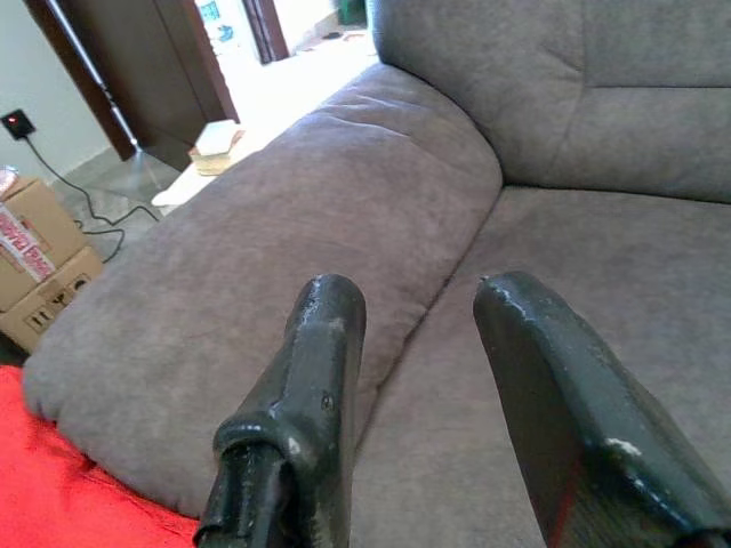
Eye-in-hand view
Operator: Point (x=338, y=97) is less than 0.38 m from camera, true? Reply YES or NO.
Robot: NO
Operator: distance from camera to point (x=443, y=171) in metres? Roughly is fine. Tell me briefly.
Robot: Close to 0.53 m.
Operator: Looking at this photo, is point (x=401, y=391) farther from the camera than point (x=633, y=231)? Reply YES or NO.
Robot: NO
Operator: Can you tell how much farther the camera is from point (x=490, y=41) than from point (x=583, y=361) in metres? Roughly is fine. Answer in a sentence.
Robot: Depth difference is 0.48 m.
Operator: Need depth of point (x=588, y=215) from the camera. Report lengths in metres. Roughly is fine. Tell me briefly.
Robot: Approximately 0.53 m.
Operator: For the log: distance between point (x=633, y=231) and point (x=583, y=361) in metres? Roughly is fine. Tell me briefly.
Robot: Straight line: 0.50 m.
